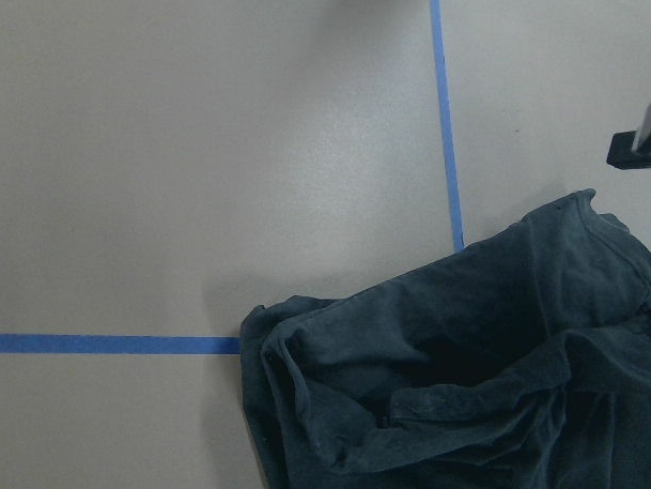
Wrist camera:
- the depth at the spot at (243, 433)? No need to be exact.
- Roughly 0.29 metres from the viewpoint.
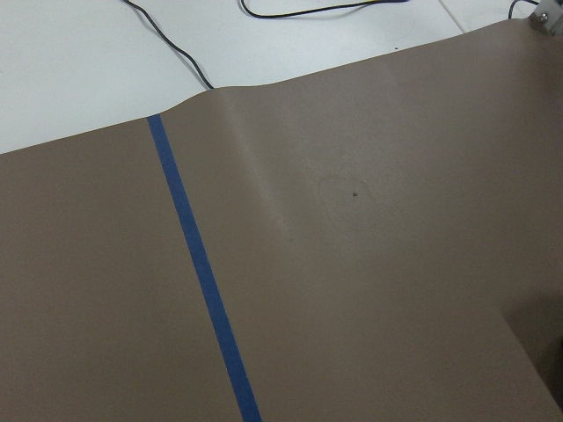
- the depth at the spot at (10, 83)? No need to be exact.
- Roughly 0.45 metres from the viewpoint.
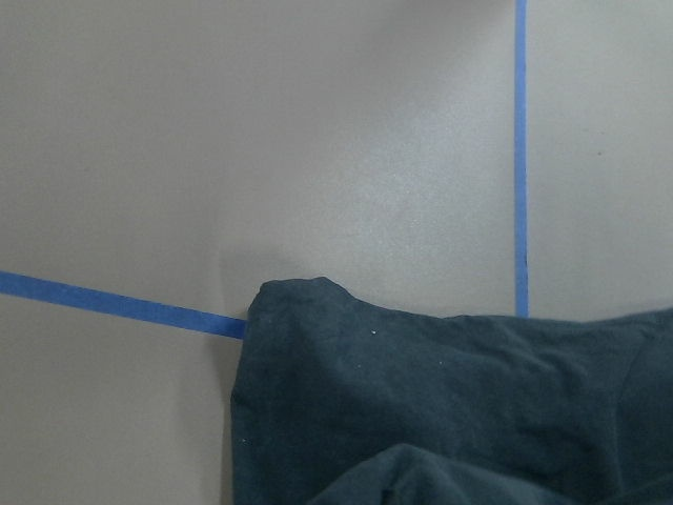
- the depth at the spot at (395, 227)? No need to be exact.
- Roughly 0.30 metres from the viewpoint.
